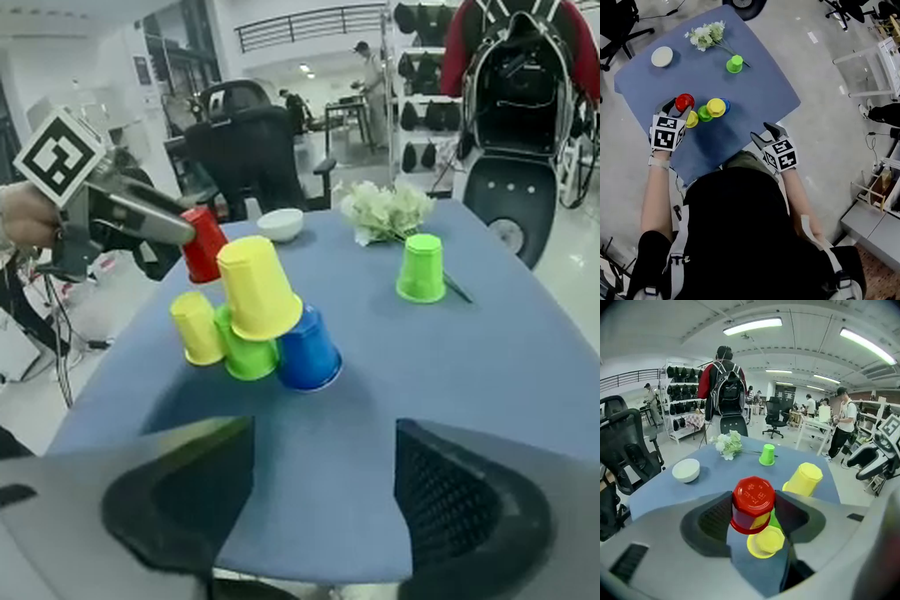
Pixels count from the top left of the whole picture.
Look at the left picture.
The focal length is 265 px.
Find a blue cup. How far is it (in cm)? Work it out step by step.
Position in the image: (306, 351)
Opposite edges: (280, 362), (331, 338)
Span in the image = √((331 − 280)² + (362 − 338)²) = 56 px
Actual span ≈ 6.0 cm
Depth = focal length × actual span ÷ span in the image = 265 × 6.0 ÷ 56 = 28.4 cm
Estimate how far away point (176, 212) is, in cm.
29.4
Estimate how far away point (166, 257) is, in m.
1.34
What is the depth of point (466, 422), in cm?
22.7
